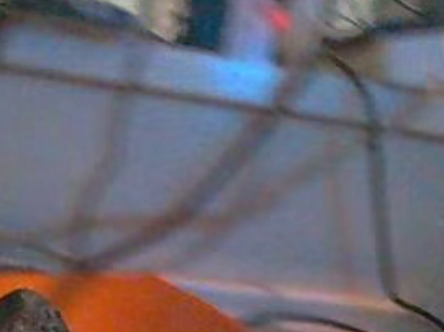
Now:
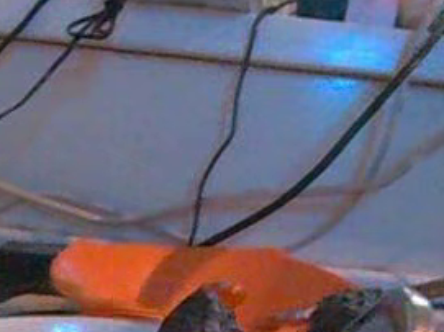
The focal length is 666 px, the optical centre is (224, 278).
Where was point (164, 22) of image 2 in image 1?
[47, 45]
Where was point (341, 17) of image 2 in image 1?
[220, 46]
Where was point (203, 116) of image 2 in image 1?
[86, 139]
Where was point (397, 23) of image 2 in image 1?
[271, 58]
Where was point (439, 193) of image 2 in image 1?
[307, 216]
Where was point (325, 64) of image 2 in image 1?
[203, 93]
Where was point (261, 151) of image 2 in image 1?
[142, 173]
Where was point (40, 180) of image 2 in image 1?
out of view
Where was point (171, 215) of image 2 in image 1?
[54, 232]
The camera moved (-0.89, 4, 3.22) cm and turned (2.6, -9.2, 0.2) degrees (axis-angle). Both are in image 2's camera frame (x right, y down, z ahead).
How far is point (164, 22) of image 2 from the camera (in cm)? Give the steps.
Match in image 1: (47, 45)
Lens distortion: small
Corrected for the turn = (47, 45) rotated by (-2.6, 9.2, -0.2) degrees = (159, 85)
Disparity in y = 85 - 22 = 63 px
Pixels from centre = 85 - 278 = -193 px
Depth = (focal length * move down - pixels from centre * move ahead) / disparity = (666 * 4 - (-193) * 3.22) / 63 = (2664 - (-621.46)) / 63 = 3285.46 / 63 = 52.2 cm
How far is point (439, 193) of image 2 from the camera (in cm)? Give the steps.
Match in image 1: (307, 216)
Lens distortion: small
Corrected for the turn = (307, 216) rotated by (-2.6, 9.2, -0.2) degrees = (418, 244)
Disparity in y = 244 - 193 = 51 px
Pixels from centre = 244 - 278 = -34 px
Depth = (focal length * move down - pixels from centre * move ahead) / disparity = (666 * 4 - (-34) * 3.22) / 51 = (2664 - (-109.48)) / 51 = 2773.48 / 51 = 54.4 cm
